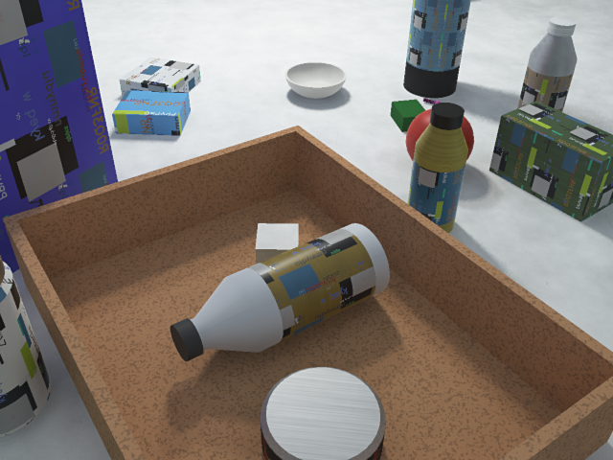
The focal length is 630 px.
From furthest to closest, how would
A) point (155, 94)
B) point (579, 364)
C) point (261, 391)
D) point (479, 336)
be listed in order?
point (155, 94), point (479, 336), point (261, 391), point (579, 364)

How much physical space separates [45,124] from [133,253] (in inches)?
5.59

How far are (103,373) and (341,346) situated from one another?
7.46 inches

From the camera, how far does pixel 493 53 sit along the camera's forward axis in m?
1.026

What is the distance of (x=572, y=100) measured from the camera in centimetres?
89.4

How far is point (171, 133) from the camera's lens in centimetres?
79.7

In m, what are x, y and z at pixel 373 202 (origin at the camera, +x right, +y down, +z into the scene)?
(0.061, -0.025, 0.584)

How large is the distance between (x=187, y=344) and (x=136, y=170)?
1.079ft

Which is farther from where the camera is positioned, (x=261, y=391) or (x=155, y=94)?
(x=155, y=94)

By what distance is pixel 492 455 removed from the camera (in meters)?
0.442

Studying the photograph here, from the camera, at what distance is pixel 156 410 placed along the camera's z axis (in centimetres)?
46.8

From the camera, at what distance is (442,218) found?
629mm

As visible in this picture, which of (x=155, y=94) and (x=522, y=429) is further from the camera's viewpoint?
(x=155, y=94)

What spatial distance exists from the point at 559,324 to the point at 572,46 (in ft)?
1.431

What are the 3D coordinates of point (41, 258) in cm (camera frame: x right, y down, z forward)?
(-23.6, 2.5, 56.3)

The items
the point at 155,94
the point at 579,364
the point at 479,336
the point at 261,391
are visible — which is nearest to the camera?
the point at 579,364

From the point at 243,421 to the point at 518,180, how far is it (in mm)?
426

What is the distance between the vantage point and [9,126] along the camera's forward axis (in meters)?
0.532

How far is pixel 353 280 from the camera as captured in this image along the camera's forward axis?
515mm

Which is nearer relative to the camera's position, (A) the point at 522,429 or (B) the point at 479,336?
(A) the point at 522,429

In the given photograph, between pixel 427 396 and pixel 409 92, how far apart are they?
537 mm

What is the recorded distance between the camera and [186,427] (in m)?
0.456

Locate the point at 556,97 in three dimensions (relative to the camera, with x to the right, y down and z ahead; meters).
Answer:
(0.304, -0.161, 0.770)
